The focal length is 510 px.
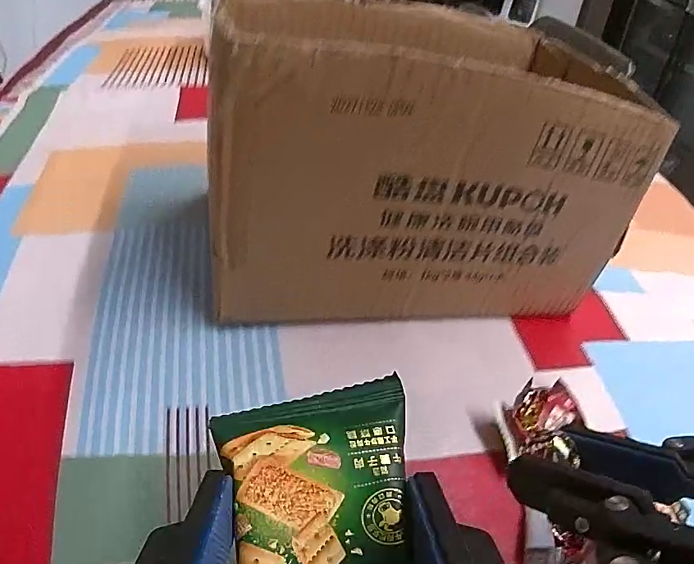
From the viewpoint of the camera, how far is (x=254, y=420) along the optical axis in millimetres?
125

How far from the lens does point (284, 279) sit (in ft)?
0.80

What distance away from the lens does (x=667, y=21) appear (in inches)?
55.07

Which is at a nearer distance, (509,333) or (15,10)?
(509,333)

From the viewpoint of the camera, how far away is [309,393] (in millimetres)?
239

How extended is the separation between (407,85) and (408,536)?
15.7 cm

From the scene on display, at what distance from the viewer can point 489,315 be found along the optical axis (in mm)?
299

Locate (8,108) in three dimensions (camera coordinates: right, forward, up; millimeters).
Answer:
(-355, 432, 202)

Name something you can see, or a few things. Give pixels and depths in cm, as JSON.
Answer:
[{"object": "green cracker packet", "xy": [321, 538], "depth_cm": 10.6}, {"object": "cardboard box", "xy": [408, 179], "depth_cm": 21.6}]

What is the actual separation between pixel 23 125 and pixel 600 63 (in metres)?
0.92

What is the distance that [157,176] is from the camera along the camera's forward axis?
366mm

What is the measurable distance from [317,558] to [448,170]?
168mm

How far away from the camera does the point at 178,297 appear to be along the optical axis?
0.27m

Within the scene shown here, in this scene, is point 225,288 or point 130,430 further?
point 225,288

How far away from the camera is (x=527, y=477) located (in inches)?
5.89

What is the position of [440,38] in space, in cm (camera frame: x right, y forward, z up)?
(6.5, 31.2, 16.8)

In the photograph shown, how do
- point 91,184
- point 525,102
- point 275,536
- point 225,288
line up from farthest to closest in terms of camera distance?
1. point 91,184
2. point 225,288
3. point 525,102
4. point 275,536

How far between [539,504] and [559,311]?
192 mm
